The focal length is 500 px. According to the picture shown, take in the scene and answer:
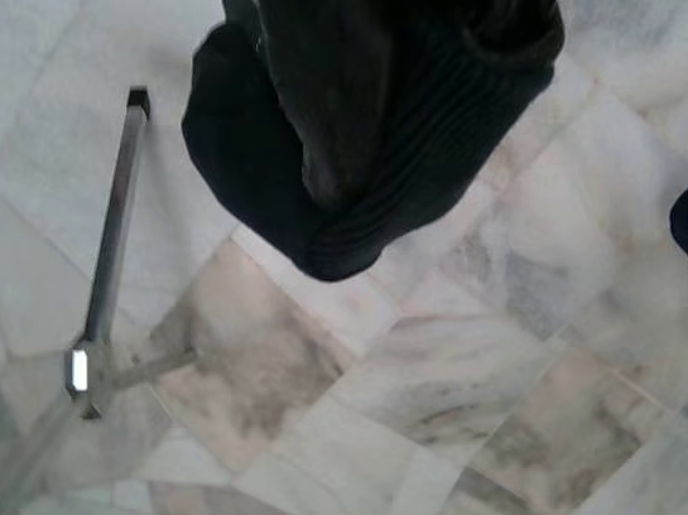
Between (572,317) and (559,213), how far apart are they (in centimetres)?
18.0

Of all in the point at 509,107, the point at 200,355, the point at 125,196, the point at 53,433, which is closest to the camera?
the point at 509,107

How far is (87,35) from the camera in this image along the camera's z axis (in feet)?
1.947

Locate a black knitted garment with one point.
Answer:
(378, 169)

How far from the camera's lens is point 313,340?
77.9cm

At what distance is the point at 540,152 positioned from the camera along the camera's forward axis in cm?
66.5

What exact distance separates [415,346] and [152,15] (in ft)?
1.905

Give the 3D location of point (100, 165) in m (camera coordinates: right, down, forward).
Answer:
(-0.321, -0.121, 0.660)

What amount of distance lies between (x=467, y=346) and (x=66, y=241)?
61.4cm

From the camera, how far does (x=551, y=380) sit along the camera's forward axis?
0.829m

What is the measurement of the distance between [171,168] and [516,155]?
46.1 cm

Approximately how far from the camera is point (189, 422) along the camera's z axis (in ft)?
2.748

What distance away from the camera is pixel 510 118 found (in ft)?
0.259

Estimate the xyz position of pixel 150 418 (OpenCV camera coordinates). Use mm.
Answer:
(-320, 266, 833)

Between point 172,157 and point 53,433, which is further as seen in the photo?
point 172,157

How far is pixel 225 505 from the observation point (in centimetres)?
92.7

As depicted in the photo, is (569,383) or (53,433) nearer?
(53,433)

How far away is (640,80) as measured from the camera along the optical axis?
63.0cm
